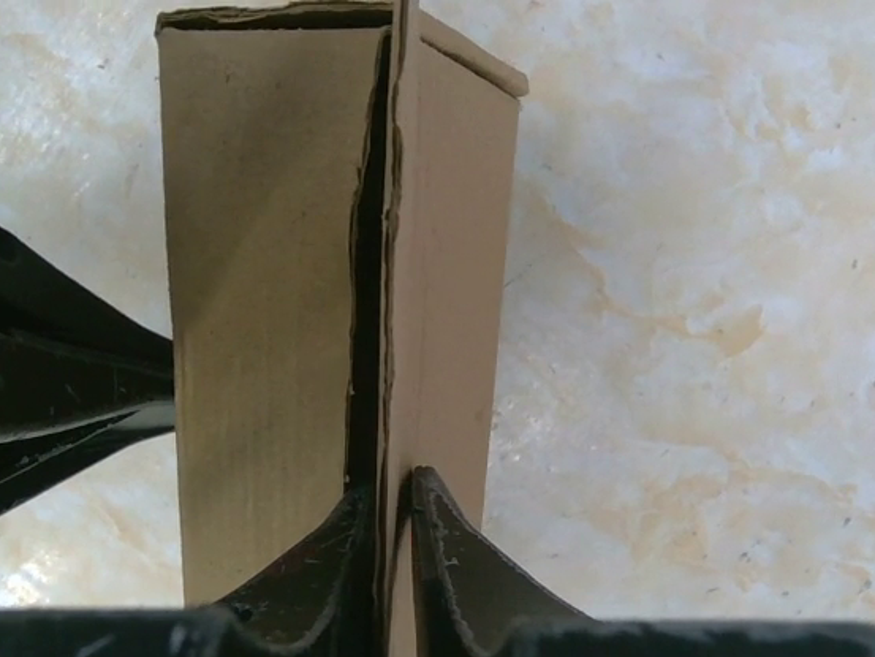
the box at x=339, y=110 lateral offset from the jaws	left 0.4 inches
TCP approach offset of the box	1.2 inches
